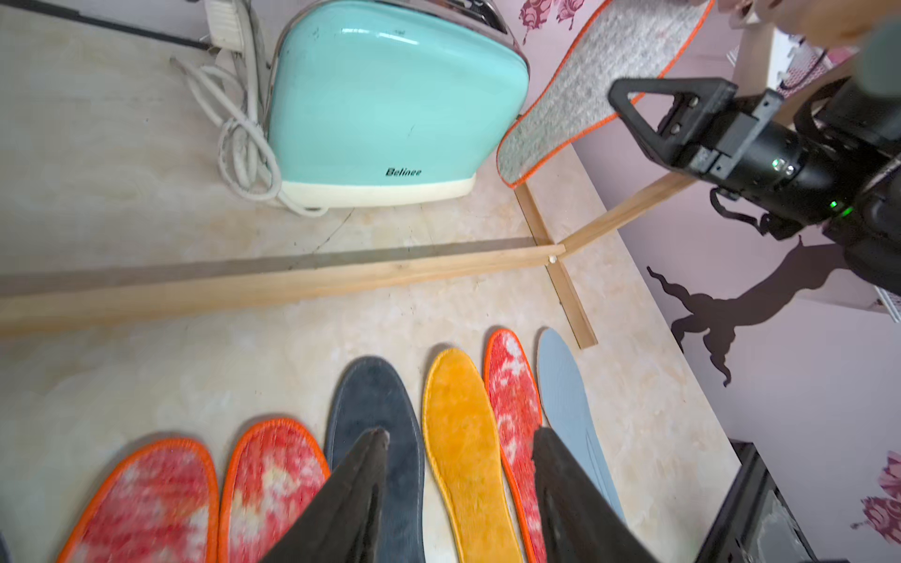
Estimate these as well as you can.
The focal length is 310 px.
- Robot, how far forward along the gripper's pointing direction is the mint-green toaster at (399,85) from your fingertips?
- 0.212 metres
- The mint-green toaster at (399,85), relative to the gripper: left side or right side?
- left
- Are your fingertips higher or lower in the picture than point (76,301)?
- lower
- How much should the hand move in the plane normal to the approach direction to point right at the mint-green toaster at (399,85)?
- left 0.042 metres, up 0.097 metres
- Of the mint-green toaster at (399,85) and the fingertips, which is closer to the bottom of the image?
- the fingertips
